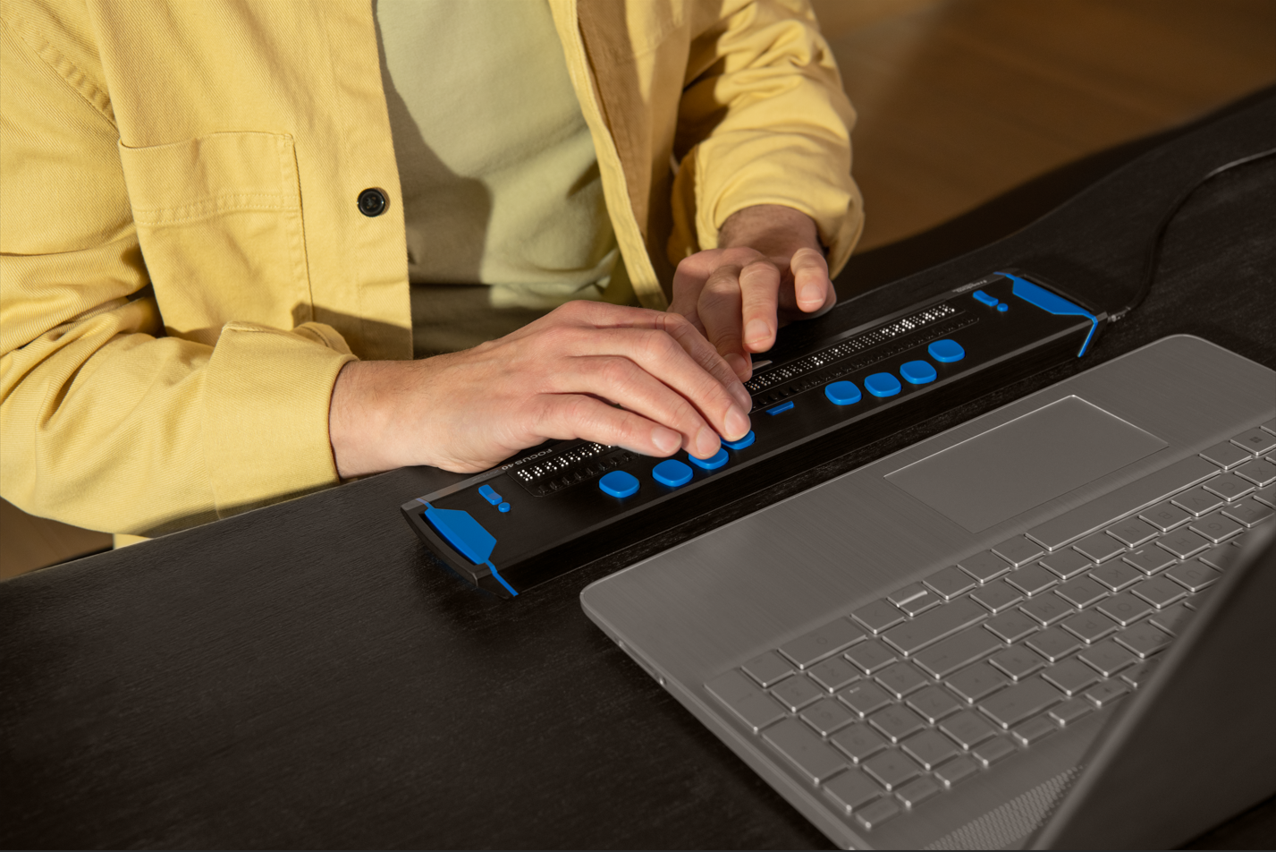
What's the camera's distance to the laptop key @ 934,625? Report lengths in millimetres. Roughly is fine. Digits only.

620

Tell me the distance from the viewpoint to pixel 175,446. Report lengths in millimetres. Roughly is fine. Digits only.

756

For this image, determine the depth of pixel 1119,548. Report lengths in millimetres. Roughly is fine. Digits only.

648

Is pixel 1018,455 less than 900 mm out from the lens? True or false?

True.

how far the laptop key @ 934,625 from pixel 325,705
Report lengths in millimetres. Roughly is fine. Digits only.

245

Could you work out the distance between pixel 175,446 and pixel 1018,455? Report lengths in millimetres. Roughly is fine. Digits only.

401

